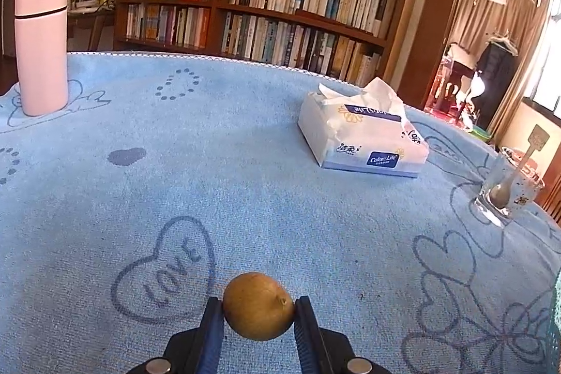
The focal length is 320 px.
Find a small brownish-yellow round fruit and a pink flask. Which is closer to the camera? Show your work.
Small brownish-yellow round fruit: at (257, 304), depth ~ 10.9 cm
Pink flask: at (39, 3), depth ~ 20.9 cm
Comparison: 10.9 < 20.9
Closer: small brownish-yellow round fruit
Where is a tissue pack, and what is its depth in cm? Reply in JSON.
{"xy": [349, 132], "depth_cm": 28.0}
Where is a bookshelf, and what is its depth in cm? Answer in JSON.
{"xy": [380, 43], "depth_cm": 96.2}
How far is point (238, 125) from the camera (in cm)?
32.7
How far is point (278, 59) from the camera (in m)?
1.265
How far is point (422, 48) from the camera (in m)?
1.052
